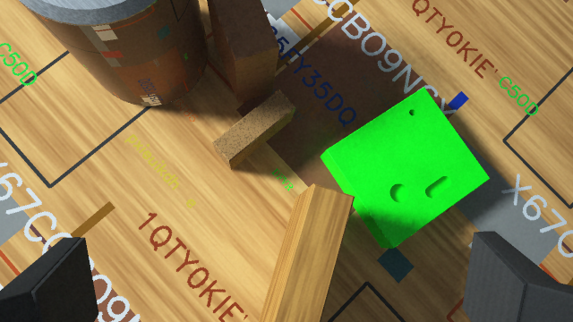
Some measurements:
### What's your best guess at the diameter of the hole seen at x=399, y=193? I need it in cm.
Roughly 1.1 cm.

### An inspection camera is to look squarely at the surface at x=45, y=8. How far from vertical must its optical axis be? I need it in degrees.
Roughly 45°.

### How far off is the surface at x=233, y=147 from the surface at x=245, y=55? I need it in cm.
Roughly 5.4 cm.

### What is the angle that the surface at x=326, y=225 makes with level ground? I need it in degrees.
Roughly 0°.

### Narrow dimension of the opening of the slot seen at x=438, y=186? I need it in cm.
Roughly 0.7 cm.

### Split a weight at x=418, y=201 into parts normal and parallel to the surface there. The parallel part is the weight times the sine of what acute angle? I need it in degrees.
Roughly 0°.

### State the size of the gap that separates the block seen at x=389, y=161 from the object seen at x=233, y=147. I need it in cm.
Roughly 3.0 cm.

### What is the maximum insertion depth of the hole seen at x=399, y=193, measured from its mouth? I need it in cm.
Roughly 0.4 cm.

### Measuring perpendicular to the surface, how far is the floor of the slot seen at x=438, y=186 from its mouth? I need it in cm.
Roughly 0.3 cm.

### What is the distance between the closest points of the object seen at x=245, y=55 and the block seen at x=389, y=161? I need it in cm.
Roughly 5.3 cm.

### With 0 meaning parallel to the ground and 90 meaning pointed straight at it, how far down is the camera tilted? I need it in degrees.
Roughly 79°.

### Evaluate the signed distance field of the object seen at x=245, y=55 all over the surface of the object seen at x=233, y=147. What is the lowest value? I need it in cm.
Roughly 0.9 cm.

